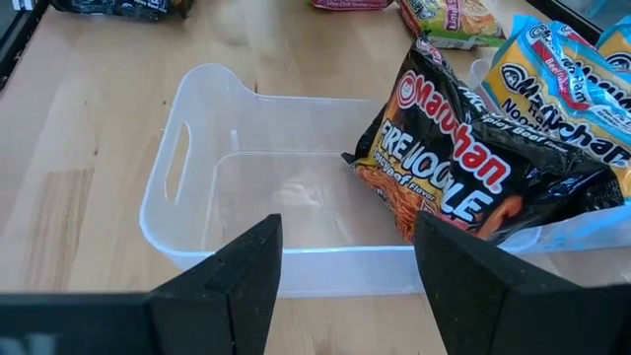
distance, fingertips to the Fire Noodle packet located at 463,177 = 3.3 inches.
